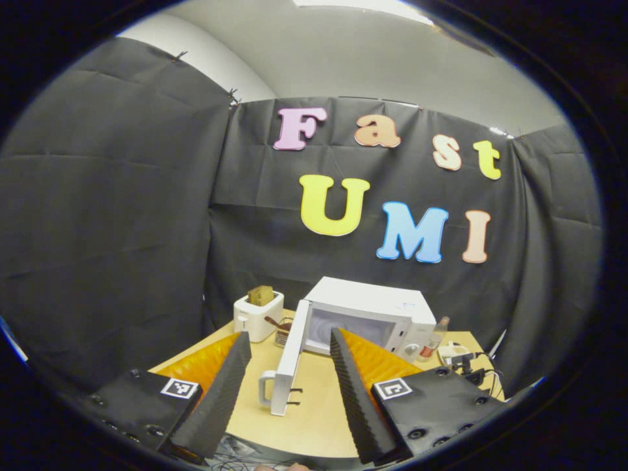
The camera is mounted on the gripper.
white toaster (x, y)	(258, 314)
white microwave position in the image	(369, 314)
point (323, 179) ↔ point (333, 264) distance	19 inches
